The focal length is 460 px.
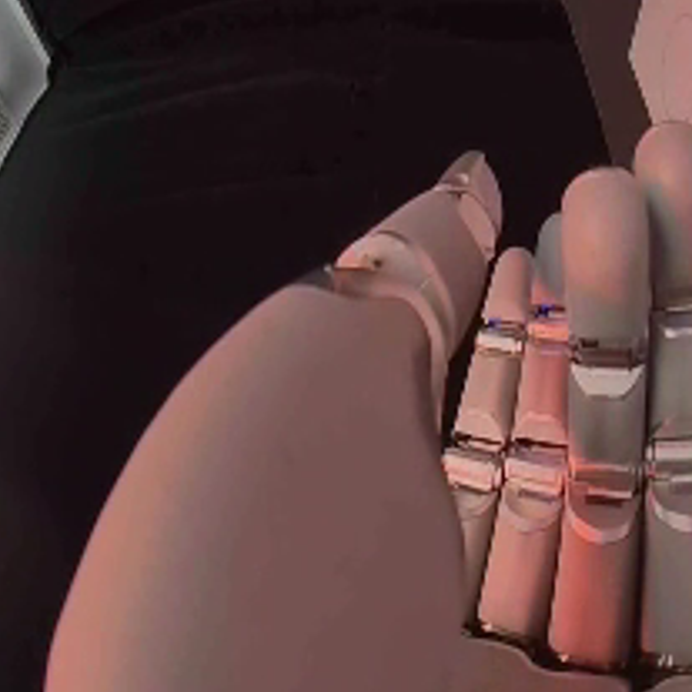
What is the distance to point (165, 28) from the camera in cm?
112.2

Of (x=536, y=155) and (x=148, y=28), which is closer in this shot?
(x=536, y=155)

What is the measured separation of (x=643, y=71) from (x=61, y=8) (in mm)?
1626

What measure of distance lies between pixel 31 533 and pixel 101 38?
3.845 feet

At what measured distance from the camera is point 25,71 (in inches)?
46.53

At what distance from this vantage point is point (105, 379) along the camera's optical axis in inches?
30.32

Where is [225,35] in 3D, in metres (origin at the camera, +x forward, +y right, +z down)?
(1.060, -0.322, -0.646)

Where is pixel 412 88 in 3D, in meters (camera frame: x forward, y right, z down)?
(0.853, 0.129, -0.418)

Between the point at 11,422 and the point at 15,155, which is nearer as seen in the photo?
the point at 11,422

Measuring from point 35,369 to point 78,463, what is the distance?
23.0 centimetres

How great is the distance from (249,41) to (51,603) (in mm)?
1061

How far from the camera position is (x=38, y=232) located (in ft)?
3.18

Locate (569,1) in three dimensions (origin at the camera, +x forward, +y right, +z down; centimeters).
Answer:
(44.5, 26.3, -33.9)

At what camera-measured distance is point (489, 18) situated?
34.99 inches

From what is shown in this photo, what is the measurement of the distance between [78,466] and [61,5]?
1221 millimetres

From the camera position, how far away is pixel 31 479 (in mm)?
734

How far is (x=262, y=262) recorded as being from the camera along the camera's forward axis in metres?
0.78

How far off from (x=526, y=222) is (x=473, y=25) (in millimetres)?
457

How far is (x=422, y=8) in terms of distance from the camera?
930 millimetres

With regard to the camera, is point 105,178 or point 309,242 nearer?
point 309,242

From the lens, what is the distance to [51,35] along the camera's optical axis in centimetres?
123.1
